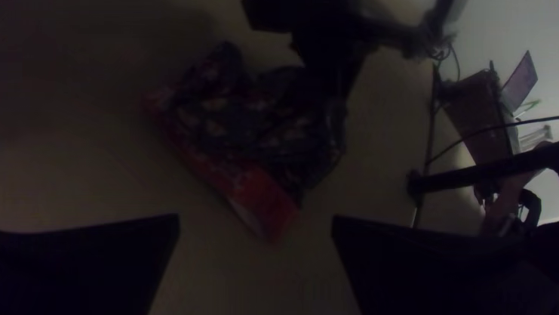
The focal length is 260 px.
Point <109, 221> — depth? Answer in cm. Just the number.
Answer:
19.7
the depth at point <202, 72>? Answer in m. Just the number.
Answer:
0.220
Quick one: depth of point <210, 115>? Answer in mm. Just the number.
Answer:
221
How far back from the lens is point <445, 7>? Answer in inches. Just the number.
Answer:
15.9
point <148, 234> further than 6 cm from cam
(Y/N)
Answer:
Y
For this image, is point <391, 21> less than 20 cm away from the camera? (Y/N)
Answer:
N
